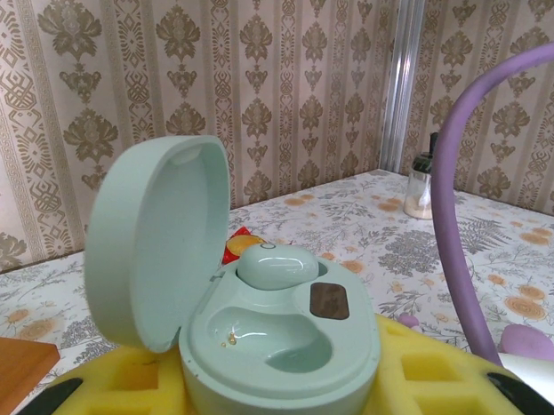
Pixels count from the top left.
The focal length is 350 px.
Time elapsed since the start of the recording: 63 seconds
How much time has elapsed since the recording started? 63 seconds
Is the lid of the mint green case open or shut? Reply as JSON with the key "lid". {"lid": "open"}
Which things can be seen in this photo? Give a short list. earbud case, earbud, purple curved object, glass container, yellow gripper parts
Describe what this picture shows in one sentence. A mint green earbud case sits in front of yellow gripper parts, with a floral-patterned table and damask-style wallpaper behind it.
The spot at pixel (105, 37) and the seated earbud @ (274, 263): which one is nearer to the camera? seated earbud @ (274, 263)
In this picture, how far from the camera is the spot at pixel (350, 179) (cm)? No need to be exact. 83
